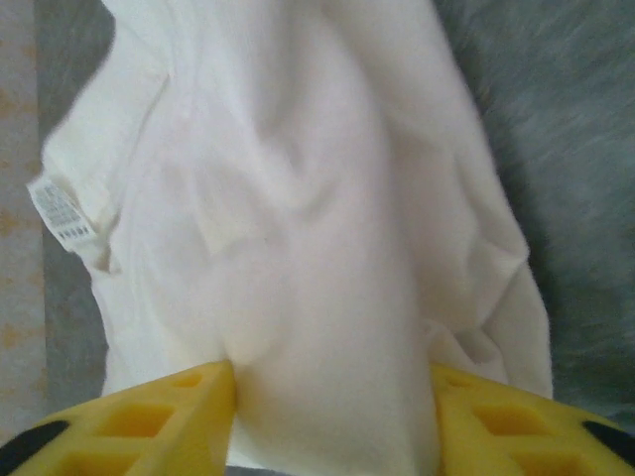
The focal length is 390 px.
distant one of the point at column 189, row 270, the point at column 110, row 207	The point at column 110, row 207
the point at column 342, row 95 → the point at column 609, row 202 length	6.9 centimetres
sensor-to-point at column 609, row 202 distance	9.2 centimetres
